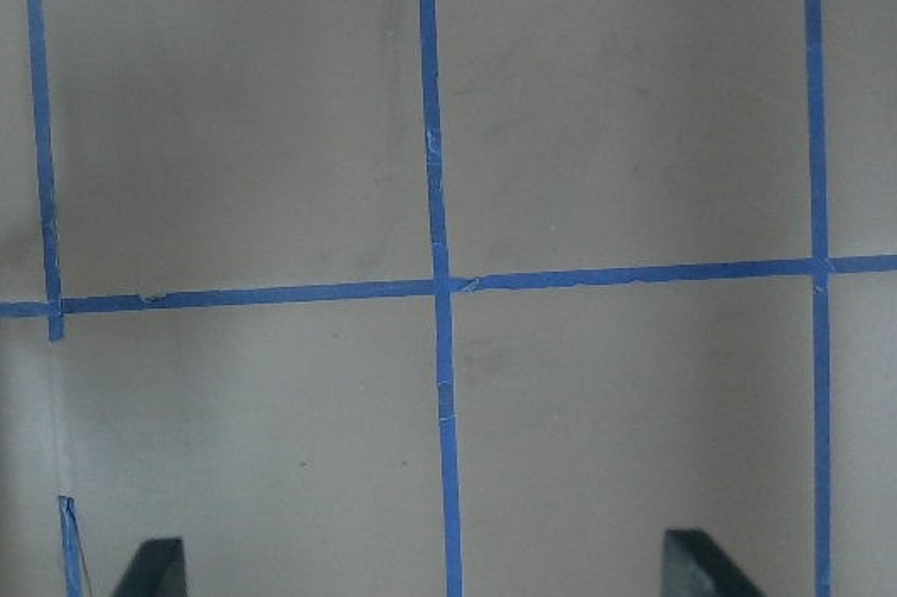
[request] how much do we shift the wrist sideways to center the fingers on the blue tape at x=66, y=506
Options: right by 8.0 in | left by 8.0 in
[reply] left by 8.0 in
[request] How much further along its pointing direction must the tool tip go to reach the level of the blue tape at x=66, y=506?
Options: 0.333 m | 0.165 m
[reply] 0.333 m
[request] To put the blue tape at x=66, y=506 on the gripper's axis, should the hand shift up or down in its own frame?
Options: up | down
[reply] down
